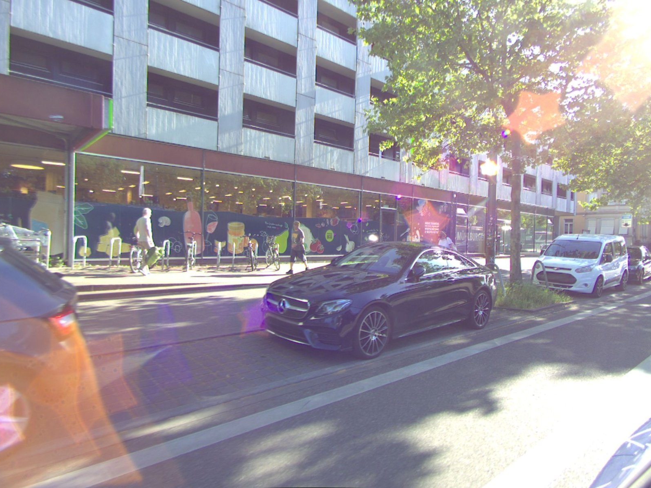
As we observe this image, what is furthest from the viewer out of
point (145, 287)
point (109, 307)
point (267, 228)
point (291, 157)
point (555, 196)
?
point (555, 196)

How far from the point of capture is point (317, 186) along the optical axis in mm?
18721

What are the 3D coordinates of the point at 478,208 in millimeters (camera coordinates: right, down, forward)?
(10389, -2310, 27794)

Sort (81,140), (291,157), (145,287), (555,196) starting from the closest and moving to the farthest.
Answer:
(145,287), (81,140), (291,157), (555,196)

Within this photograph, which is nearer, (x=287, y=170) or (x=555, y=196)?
(x=287, y=170)

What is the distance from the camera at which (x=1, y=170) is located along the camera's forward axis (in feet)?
50.1

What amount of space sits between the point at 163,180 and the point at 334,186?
753cm

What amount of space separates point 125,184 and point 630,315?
1975 centimetres

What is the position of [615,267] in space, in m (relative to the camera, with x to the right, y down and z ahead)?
(8.87, 0.68, 12.62)

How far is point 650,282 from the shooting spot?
1553cm

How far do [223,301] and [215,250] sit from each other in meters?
6.28

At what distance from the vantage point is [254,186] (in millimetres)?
19112

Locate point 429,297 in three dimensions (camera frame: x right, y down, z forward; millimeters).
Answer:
(1524, 751, 5966)

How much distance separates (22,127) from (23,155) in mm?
1862

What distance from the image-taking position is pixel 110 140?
1186 cm

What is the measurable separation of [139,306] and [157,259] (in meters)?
5.76

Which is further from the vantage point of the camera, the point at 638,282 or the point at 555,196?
the point at 555,196

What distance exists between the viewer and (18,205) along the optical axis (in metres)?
10.4

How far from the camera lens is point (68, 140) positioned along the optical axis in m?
11.1

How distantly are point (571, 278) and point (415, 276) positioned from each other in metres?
8.20

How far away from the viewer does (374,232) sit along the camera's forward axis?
64.8ft

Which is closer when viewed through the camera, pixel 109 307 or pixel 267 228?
pixel 109 307

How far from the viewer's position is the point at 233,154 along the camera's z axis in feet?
47.8
